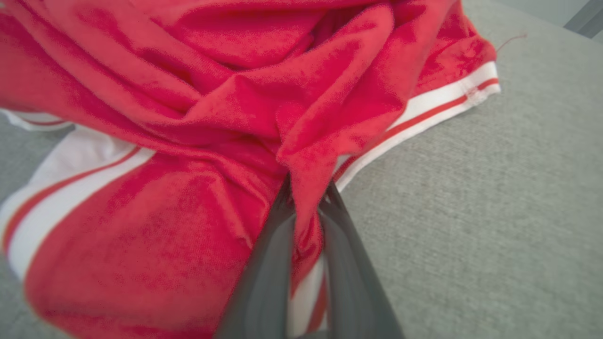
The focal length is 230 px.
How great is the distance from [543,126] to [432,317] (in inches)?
4.50

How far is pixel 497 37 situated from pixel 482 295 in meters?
0.161

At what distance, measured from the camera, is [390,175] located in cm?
8.8

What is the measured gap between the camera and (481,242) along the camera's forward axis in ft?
0.265

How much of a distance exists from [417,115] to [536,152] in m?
0.063

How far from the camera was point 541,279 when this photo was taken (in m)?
0.077

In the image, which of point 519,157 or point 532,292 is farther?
point 519,157

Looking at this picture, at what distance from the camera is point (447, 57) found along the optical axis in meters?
0.107

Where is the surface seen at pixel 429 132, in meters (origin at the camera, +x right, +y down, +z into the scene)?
(0.056, -0.014, 0.099)

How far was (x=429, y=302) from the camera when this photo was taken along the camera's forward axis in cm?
7.1

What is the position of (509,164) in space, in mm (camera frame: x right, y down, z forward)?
(91, 0, 97)

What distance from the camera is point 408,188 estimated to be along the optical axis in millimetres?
86

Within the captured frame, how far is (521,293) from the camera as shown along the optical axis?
75 millimetres

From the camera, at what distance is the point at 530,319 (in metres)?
0.071

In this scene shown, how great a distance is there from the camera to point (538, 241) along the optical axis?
83 mm

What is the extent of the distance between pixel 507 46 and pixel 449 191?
4.96 inches

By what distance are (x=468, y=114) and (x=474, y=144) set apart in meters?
0.018

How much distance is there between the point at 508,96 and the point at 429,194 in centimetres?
8.3

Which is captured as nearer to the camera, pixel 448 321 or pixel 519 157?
pixel 448 321

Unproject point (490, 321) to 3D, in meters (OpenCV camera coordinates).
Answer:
(0.061, 0.050, 0.070)
